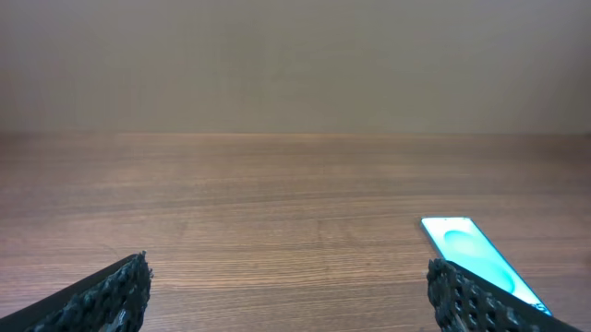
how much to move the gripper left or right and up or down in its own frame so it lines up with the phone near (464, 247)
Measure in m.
right by 0.199, down by 0.167
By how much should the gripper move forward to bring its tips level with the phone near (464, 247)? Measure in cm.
20.2
